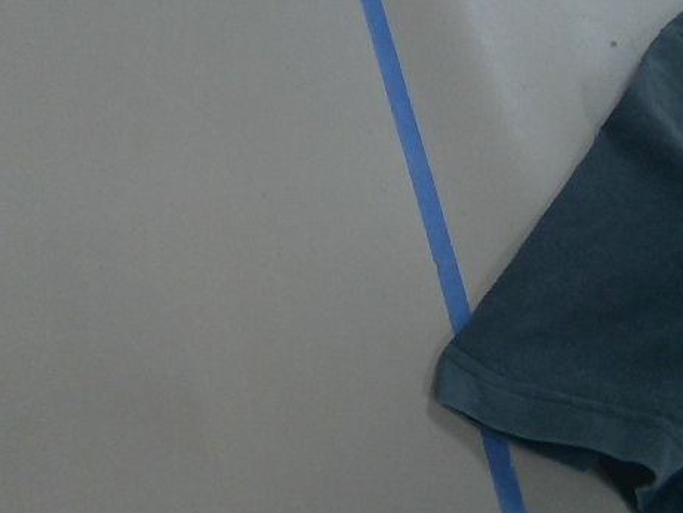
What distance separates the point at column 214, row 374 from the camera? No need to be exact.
Approximately 29 cm.

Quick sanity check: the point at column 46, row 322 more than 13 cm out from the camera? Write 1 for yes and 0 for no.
1

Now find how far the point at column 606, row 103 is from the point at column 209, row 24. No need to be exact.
Approximately 20 cm.

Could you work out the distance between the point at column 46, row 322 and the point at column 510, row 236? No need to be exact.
Approximately 20 cm.

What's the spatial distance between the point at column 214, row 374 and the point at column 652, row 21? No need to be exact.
Approximately 29 cm.

